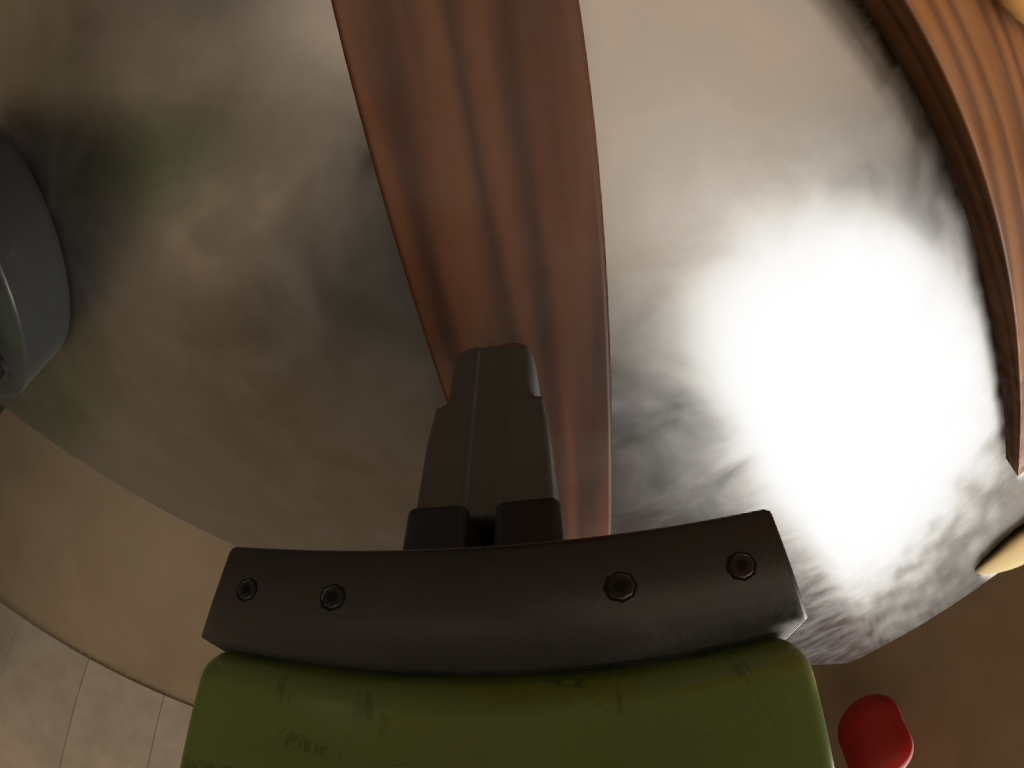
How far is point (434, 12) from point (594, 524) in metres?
0.217

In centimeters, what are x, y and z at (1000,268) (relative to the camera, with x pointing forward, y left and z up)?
(14.2, -26.7, 6.3)

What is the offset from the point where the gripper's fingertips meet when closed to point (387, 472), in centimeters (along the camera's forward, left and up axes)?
(13.9, 7.4, -5.0)

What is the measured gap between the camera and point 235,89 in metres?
0.128

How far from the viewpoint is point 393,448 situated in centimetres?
25.6

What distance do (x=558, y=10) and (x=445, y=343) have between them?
0.105 meters

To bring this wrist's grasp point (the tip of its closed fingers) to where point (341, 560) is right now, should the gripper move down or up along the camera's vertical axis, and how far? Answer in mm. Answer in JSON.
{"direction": "down", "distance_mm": 25}

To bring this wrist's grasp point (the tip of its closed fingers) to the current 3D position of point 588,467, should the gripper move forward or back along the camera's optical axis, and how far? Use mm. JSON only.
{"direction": "forward", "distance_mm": 58}

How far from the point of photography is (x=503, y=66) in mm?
94

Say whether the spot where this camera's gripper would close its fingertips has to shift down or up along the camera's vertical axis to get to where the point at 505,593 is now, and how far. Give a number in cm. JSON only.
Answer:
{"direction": "down", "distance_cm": 2.5}

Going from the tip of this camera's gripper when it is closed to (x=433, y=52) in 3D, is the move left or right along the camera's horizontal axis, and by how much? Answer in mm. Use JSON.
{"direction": "left", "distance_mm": 17}

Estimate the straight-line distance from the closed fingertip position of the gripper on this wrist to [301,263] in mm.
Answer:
116

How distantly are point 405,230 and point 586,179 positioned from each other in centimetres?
5.2

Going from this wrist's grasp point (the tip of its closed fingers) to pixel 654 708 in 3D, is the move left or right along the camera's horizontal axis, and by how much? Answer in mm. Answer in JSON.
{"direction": "right", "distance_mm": 19}

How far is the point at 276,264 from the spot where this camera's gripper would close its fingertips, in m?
0.126

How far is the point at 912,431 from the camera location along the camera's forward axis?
0.257 metres

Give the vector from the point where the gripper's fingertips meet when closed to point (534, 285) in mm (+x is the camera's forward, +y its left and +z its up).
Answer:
(3, -9, 33)

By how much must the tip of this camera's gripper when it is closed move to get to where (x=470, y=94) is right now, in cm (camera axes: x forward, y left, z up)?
(-3.3, 0.8, 7.6)

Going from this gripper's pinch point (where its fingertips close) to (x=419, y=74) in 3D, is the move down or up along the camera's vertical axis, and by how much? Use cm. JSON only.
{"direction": "up", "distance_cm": 8.0}

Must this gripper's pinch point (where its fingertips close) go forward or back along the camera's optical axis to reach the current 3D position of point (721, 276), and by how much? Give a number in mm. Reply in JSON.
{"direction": "forward", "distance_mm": 54}
